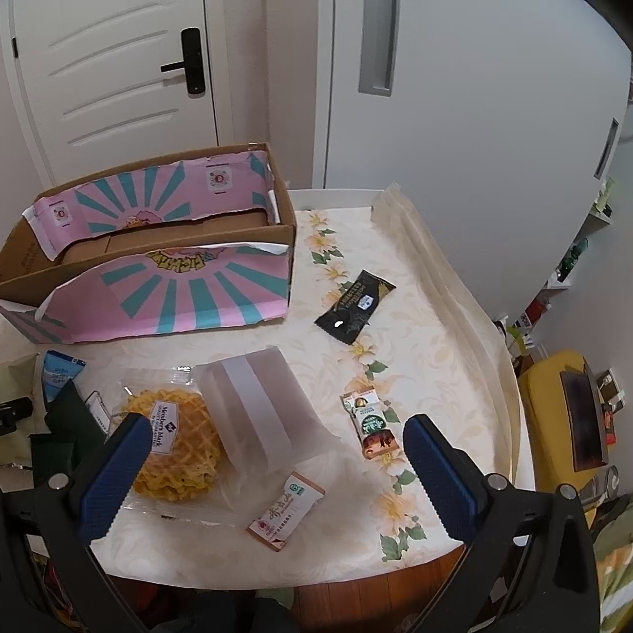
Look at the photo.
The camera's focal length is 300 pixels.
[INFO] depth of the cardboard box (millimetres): 186
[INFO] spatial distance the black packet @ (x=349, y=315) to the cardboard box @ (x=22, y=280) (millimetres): 302
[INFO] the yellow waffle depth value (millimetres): 176
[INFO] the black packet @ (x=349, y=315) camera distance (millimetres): 273
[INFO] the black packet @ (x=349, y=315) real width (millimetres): 34
